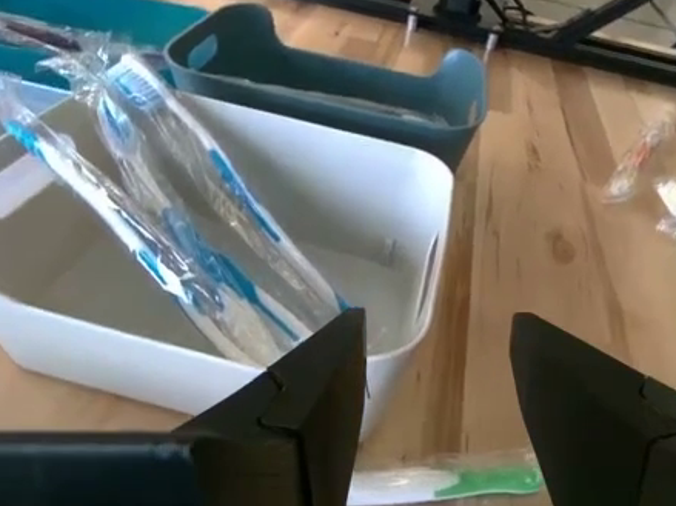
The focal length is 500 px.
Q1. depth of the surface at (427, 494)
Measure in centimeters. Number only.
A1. 21

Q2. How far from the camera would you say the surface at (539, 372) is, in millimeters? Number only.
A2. 85

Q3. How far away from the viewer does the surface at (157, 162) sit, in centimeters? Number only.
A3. 27

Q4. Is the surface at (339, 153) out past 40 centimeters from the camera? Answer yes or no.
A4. No.

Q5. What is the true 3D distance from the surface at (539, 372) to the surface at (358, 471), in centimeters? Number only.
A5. 15

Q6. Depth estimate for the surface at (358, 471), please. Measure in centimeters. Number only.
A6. 21

